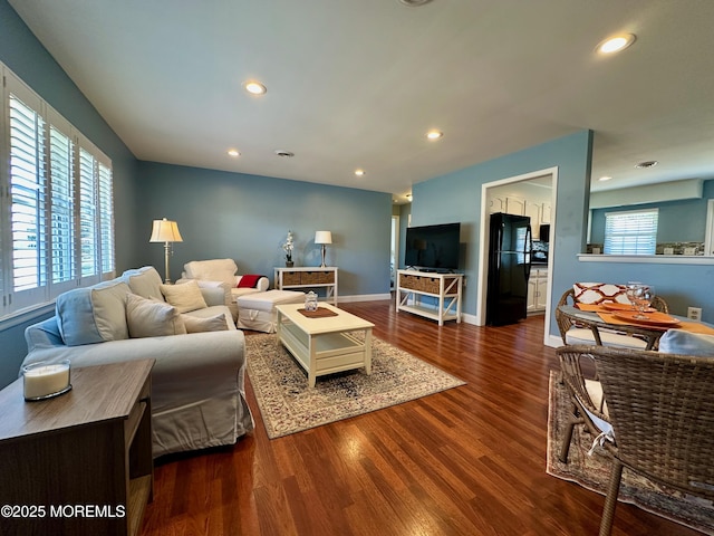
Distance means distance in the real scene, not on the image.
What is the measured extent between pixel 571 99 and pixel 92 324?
12.2 feet

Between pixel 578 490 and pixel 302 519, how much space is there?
1.28 meters

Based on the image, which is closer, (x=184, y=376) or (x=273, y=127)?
(x=184, y=376)

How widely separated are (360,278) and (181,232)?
349 cm

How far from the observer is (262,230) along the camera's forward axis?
5.26 m

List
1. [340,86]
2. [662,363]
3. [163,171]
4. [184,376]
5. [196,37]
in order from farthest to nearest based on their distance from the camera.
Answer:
[163,171] > [340,86] > [196,37] > [184,376] > [662,363]

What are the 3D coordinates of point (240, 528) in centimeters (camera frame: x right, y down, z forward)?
(-46, 104, 111)

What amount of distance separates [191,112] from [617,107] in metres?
4.01

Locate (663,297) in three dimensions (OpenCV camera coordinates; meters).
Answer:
(2.88, 0.28, 2.61)

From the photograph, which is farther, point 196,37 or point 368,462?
point 196,37

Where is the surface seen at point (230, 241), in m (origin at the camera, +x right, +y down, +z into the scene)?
(-2.29, -0.47, 5.04)

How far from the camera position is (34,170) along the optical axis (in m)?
1.75

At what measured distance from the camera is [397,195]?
21.9ft

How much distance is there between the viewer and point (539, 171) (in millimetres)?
3424

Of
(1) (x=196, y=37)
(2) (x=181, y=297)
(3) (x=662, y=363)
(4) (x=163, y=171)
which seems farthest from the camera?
(4) (x=163, y=171)

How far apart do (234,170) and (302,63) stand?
3.33 metres

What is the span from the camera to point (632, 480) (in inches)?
54.9

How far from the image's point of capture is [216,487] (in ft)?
4.28

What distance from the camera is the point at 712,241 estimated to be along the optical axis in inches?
202

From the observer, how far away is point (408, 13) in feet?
5.17

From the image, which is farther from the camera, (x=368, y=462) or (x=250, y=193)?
(x=250, y=193)

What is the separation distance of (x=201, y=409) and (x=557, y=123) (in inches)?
153

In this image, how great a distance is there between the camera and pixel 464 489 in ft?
4.32
